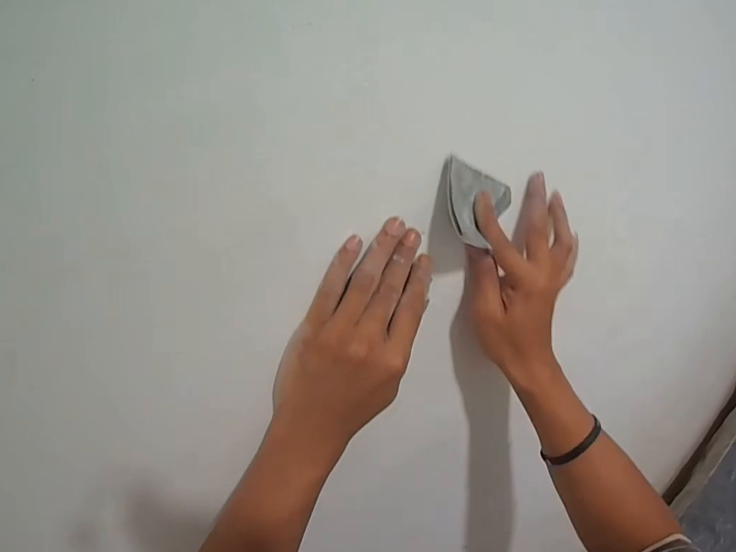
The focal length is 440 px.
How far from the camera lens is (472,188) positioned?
33.3 centimetres

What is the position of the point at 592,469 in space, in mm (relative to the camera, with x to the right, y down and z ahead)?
(181, 165, 304)

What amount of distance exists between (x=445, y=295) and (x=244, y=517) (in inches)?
9.03

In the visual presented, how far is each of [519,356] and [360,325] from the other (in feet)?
0.443

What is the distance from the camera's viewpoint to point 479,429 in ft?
1.383

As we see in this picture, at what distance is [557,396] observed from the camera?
12.80 inches

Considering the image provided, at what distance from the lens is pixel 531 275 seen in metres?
0.320

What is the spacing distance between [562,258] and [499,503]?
337mm

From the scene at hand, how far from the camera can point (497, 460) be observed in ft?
1.485

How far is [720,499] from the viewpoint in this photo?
67.3 cm

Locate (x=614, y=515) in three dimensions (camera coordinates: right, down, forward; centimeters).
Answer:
(19.8, 20.7, 28.5)

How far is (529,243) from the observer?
347mm

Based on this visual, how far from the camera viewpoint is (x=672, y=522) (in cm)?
27.1

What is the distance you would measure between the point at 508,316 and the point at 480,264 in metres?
0.047

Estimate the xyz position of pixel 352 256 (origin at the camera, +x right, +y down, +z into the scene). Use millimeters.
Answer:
(-10, -13, 293)

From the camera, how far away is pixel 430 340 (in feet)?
1.192
